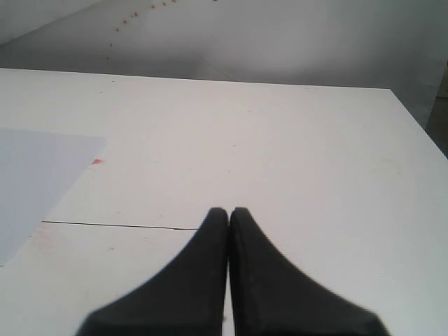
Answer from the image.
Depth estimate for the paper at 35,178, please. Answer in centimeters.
Approx. 40.8 cm
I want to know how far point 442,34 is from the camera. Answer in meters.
Approx. 0.637 m
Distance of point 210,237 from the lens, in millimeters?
Approx. 92 mm
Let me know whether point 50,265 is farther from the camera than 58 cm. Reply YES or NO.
NO
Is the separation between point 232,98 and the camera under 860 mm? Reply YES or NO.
YES
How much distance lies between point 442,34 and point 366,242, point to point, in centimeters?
Approx. 49.5 cm
